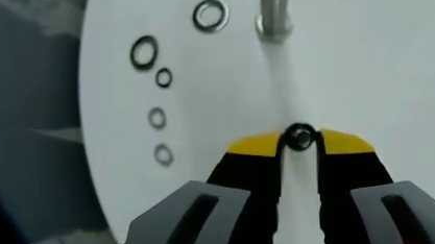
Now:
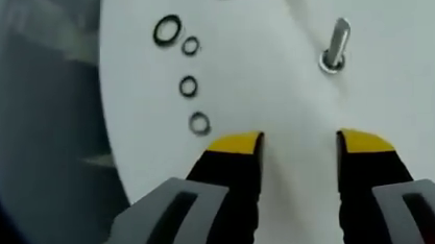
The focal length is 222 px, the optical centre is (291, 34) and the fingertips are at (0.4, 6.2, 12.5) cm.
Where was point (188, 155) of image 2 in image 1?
[153, 182]
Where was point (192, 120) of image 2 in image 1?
[158, 151]
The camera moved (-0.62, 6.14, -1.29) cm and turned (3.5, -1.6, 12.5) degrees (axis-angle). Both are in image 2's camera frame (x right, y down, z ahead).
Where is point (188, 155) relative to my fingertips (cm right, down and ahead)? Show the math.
Match in image 1: (153, 182)
Lens distortion: too large to triangulate
Estimated depth ≈ 13.9 cm
Right of the camera ≈ -7.9 cm
Down from the camera ≈ 9.3 cm
Offset = (right, down, depth) − fingertips = (-7.9, 9.3, 13.9) − (0.4, 6.2, 12.5) = (-8.3, 3.1, 1.4) cm
Between the fingers? no
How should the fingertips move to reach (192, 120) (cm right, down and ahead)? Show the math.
Match in image 1: (158, 151)
Lens distortion: too large to triangulate
Estimated depth ≈ 15.2 cm
Right of the camera ≈ -7.7 cm
Down from the camera ≈ 6.7 cm
Offset = (right, down, depth) − fingertips = (-7.7, 6.7, 15.2) − (0.4, 6.2, 12.5) = (-8.1, 0.5, 2.7) cm
Between the fingers? no
